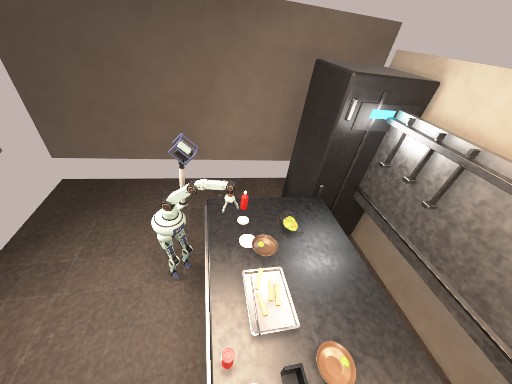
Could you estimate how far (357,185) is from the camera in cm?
292.5

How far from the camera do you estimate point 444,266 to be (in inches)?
74.49

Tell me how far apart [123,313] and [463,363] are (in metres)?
3.480

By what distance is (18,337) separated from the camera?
6.745ft

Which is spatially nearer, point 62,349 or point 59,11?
point 62,349

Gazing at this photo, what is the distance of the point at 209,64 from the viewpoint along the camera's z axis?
3.864m

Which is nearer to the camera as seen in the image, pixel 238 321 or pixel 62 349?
pixel 238 321

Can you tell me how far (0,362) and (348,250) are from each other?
3384mm

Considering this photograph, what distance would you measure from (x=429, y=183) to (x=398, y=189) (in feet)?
1.108

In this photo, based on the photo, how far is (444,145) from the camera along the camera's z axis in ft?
5.968

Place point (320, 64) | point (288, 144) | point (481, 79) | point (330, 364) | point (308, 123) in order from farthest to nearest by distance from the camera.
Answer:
point (288, 144), point (308, 123), point (320, 64), point (481, 79), point (330, 364)

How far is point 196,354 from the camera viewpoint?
2.122m

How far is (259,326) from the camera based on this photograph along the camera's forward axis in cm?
158.2

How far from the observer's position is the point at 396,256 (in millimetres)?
2805

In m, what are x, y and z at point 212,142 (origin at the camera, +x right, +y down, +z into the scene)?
(-0.973, -1.107, 4.801)

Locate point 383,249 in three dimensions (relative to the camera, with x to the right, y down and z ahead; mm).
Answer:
(1788, 806, 3010)

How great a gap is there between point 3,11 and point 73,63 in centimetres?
86.4

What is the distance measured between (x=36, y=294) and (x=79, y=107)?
3174mm

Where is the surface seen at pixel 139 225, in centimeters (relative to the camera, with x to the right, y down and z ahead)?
(-178.4, 51.3, 328.6)

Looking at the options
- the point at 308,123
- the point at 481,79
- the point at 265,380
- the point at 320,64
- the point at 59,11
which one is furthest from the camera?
the point at 59,11

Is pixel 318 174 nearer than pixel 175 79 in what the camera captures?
Yes

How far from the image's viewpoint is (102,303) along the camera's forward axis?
7.797 feet

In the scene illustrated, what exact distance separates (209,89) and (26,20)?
2.678 m
